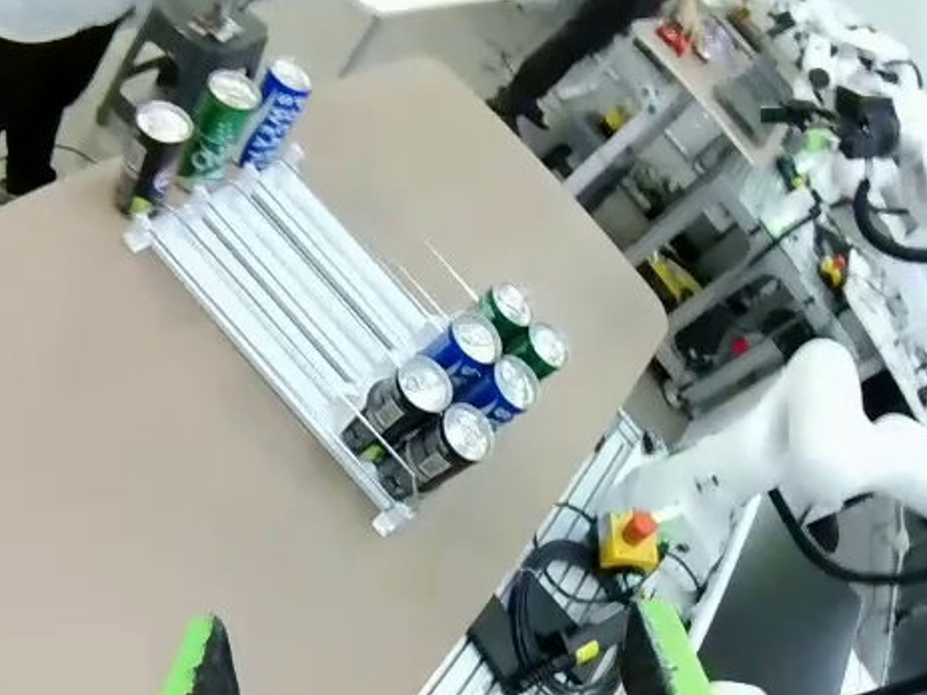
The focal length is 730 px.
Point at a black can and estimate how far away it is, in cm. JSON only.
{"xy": [453, 441], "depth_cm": 59.5}
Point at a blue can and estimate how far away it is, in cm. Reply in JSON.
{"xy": [467, 349], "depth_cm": 62.8}
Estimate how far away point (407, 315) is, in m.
0.797
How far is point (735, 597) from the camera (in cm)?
103.2
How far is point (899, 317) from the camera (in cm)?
227.7
